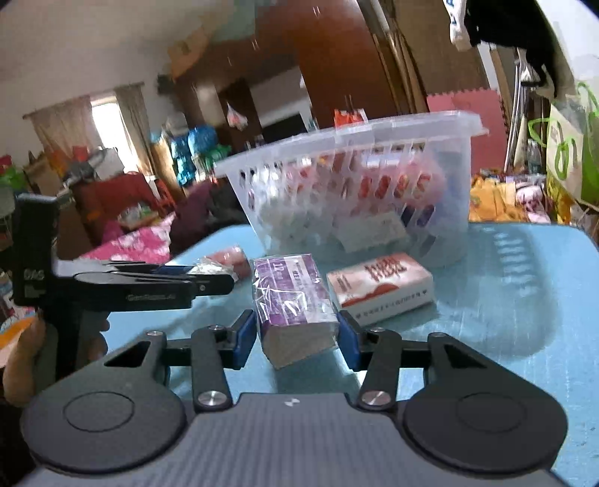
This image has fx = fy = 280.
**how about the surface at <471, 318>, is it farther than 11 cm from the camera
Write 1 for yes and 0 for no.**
1

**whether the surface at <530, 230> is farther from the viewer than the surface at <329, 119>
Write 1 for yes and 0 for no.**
0

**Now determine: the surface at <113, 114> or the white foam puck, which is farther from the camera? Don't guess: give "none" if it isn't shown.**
none

